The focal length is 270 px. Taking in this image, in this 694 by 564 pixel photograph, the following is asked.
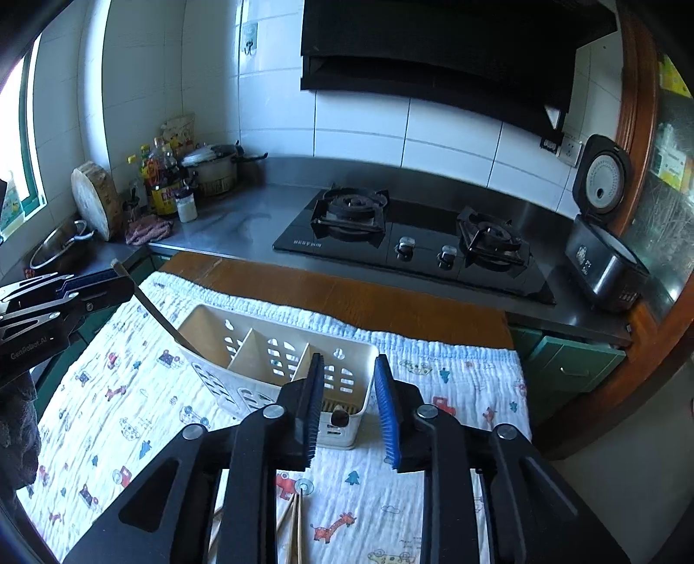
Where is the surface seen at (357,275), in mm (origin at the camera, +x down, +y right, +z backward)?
(-42, 24, -573)

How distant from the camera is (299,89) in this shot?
737 millimetres

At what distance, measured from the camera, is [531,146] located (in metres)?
0.666

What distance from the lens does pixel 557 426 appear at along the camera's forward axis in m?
0.718

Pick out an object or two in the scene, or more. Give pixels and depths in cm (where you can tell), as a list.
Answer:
- round chopping block (93, 204)
- gas hob (412, 243): 62.5 cm
- white slotted utensil caddy (278, 355): 27.8 cm
- cloth (456, 382): 36.1 cm
- rice cooker (602, 260)
- wooden table (347, 297): 49.7 cm

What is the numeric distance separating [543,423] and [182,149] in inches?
74.89

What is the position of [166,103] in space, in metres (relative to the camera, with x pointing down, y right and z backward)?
(-0.819, -0.763, -0.718)

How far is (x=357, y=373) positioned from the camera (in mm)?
260

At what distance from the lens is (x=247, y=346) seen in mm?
256

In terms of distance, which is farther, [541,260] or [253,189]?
[253,189]

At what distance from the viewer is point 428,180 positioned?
33.42 inches

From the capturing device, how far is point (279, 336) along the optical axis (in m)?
0.256

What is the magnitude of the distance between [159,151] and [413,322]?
3.085ft

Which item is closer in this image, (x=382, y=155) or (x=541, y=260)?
(x=541, y=260)

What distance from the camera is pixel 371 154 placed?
86.2 centimetres

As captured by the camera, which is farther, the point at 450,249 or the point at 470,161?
the point at 470,161

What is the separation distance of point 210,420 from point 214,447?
29.4 centimetres

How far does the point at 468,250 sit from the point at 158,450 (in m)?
0.800
